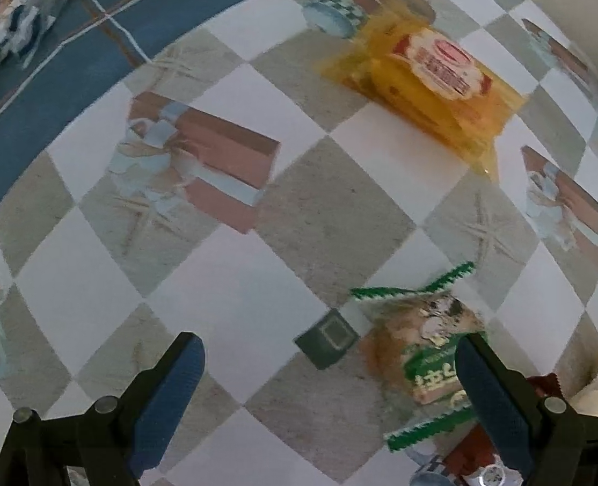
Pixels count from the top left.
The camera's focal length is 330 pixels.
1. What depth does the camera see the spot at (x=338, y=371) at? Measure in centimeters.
About 14.4 cm.
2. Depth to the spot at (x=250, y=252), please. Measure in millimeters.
Somewhere near 151 mm.
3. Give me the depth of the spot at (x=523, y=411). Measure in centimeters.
6.0 cm or so.
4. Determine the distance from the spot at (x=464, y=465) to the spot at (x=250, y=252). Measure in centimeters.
They're about 14.9 cm apart.
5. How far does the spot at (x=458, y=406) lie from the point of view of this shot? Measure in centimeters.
The spot at (x=458, y=406) sits about 13.2 cm away.
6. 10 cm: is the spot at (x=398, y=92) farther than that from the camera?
yes
